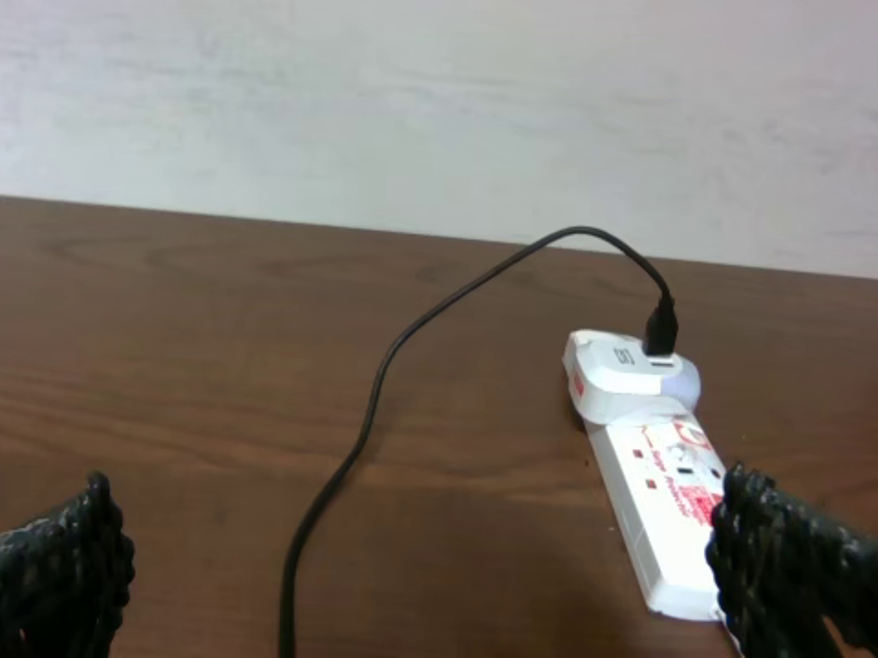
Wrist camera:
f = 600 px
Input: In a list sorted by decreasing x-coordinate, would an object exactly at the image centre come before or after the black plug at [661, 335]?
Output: after
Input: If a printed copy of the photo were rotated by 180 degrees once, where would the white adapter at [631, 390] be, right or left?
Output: left
